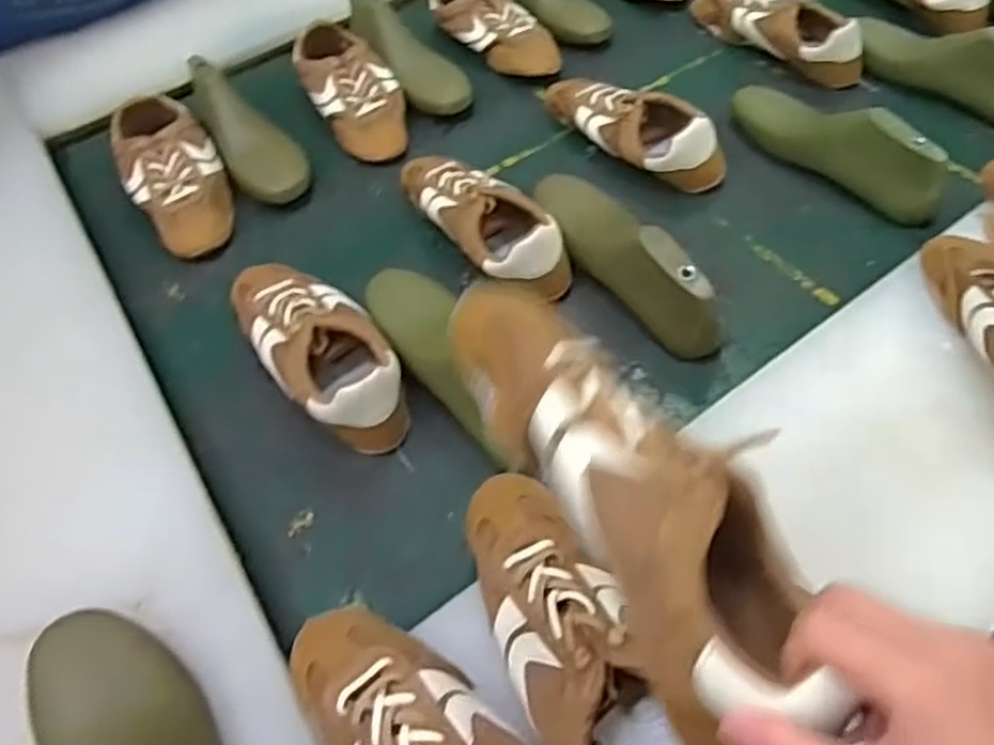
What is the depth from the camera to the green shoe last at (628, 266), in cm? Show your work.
Edges: (541, 179), (719, 350)
Real span parallel to the image plane ≈ 25.1 cm
Apparent span = √((719 - 541)² + (350 - 179)²) = 247 px
Focal length ≈ 760 px
Distance = focal length × real span / apparent span = 760 × 25.1 / 247 = 77.2 cm
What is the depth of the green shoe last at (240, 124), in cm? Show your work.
Edges: (187, 65), (312, 185)
Real span parallel to the image plane ≈ 22.1 cm
Apparent span = √((312 - 187)² + (185 - 65)²) = 173 px
Distance = focal length × real span / apparent span = 760 × 22.1 / 173 = 97.1 cm
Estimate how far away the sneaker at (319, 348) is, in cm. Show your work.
Edges: (255, 265), (390, 453)
Real span parallel to the image plane ≈ 22.4 cm
Apparent span = √((390 - 255)² + (453 - 265)²) = 231 px
Distance = focal length × real span / apparent span = 760 × 22.4 / 231 = 73.7 cm
